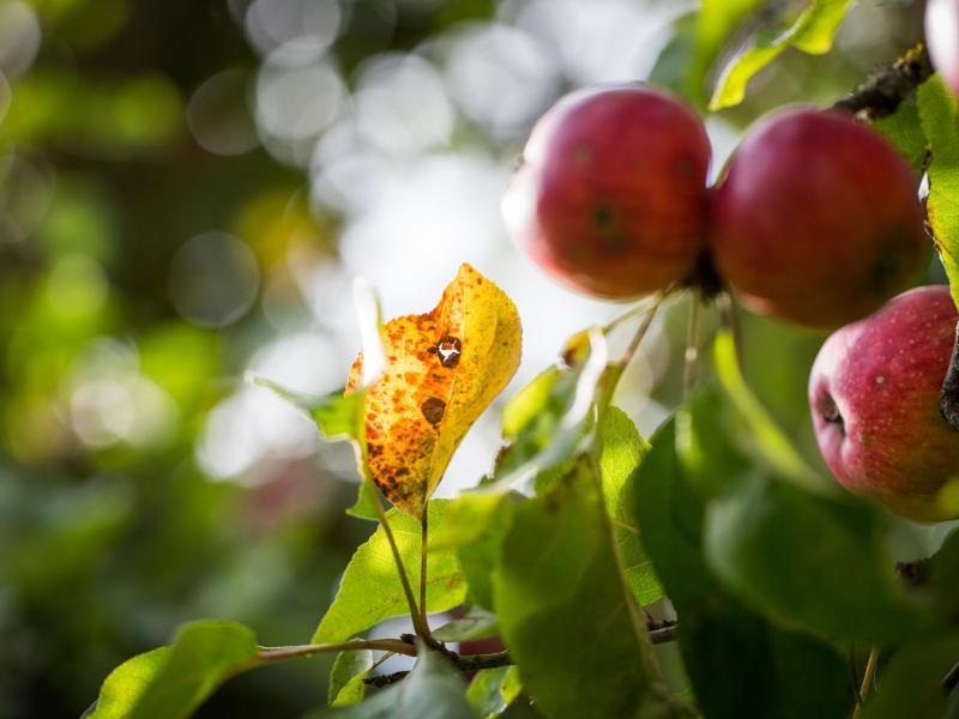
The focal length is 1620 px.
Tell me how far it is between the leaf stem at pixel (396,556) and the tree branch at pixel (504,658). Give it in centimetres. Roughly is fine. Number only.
5
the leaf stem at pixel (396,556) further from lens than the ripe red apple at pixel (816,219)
Yes.
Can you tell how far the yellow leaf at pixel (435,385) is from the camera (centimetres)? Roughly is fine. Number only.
53
